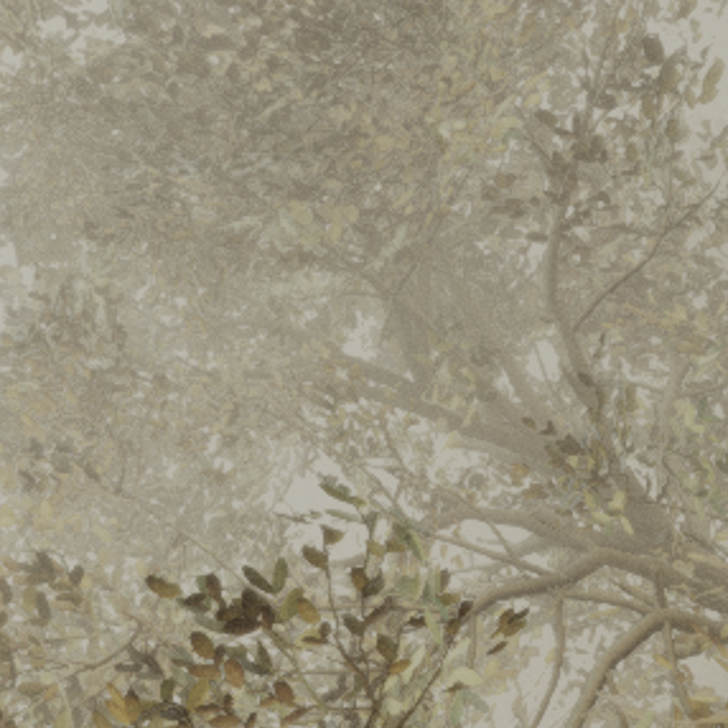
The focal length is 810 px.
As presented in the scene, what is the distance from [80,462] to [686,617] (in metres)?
4.21

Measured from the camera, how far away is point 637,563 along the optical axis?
6.69 meters

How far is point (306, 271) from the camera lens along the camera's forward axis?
6.95 m

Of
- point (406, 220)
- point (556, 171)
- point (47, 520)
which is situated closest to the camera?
point (47, 520)

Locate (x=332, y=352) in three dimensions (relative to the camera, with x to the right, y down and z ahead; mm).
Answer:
(-323, -137, 7656)

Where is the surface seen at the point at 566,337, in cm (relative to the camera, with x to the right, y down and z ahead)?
(168, -26, 705)

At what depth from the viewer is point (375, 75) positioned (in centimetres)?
626

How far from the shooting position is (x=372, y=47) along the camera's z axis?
5702 mm

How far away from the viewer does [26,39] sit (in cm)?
559

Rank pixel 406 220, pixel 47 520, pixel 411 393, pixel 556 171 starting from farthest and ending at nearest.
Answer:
pixel 411 393, pixel 406 220, pixel 556 171, pixel 47 520

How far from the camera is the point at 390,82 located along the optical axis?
242 inches

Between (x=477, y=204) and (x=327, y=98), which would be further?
(x=477, y=204)

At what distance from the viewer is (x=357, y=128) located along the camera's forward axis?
5.88 meters

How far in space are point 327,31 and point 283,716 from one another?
448 cm

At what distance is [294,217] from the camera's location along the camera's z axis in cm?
621

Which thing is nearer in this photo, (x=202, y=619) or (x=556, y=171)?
(x=202, y=619)

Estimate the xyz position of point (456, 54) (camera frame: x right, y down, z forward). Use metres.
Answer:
(0.61, -2.10, 5.40)

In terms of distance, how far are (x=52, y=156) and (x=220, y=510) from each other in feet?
13.4

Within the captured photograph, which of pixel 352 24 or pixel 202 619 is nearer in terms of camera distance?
pixel 202 619

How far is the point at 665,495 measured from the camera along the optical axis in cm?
591

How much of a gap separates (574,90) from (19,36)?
5.66 meters

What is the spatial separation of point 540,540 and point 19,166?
6409mm
